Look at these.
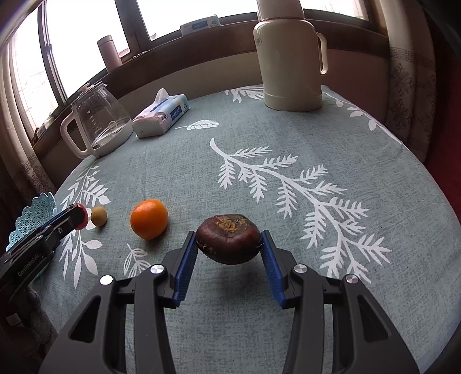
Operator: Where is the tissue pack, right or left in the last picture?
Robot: Left.
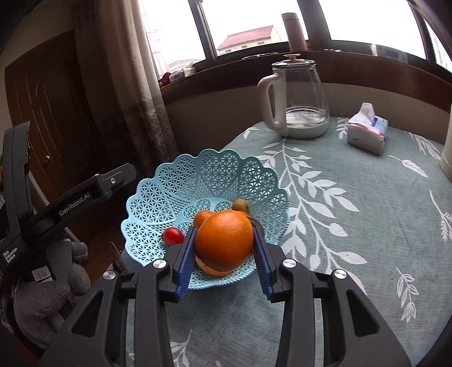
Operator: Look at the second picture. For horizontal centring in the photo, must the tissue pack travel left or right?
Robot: Left.
